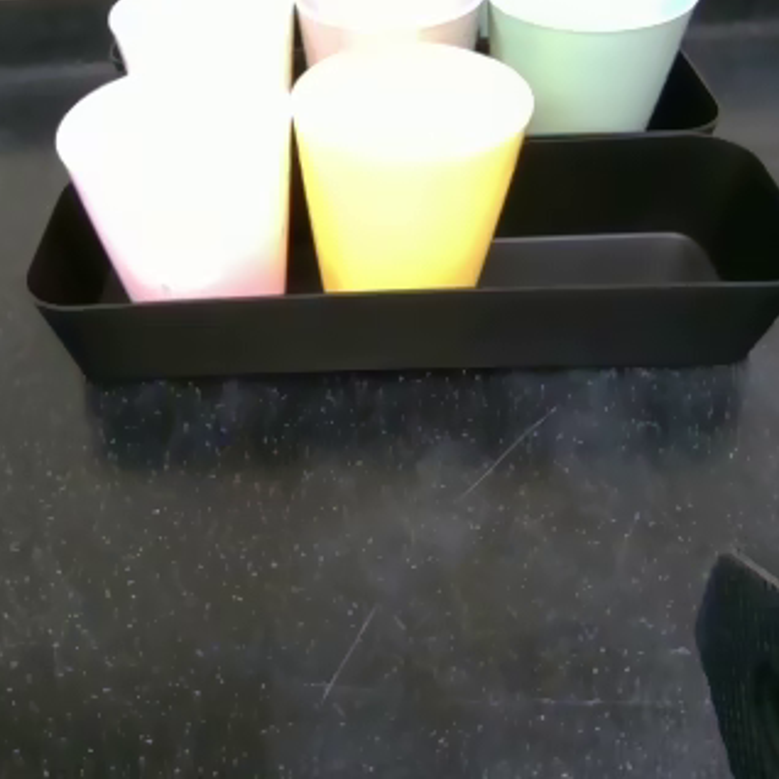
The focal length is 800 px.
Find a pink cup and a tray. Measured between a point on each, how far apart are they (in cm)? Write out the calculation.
Pink cup: pixel (172, 180), depth ~ 23.6 cm
Tray: pixel (630, 265), depth ~ 31.5 cm
Difference across the image ~ 17.2 cm
Depth difference = 31.5 - 23.6 = 7.9 cm
Total distance = sqrt(difference across the image**2 + depth difference**2) = sqrt(17.2**2 + 7.9**2) = 18.9 cm
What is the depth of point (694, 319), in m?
0.26
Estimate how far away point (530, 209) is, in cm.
32.2
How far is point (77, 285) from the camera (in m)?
0.31
